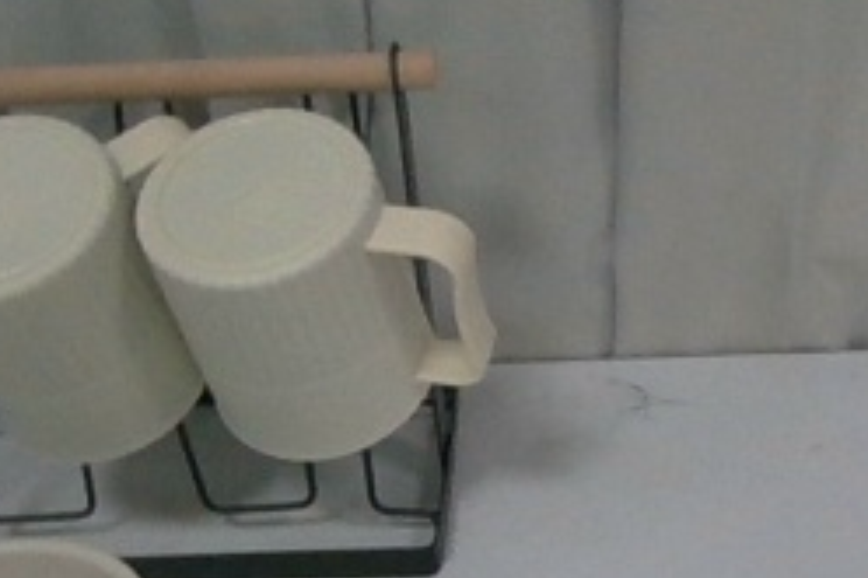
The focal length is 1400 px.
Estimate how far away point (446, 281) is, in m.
0.575
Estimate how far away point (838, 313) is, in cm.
62.6
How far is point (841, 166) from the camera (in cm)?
57.5
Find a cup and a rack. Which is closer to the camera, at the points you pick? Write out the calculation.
Cup: at (274, 243), depth ~ 41.2 cm
Rack: at (376, 523), depth ~ 52.7 cm
Compare the depths: 41.2 < 52.7
Closer: cup
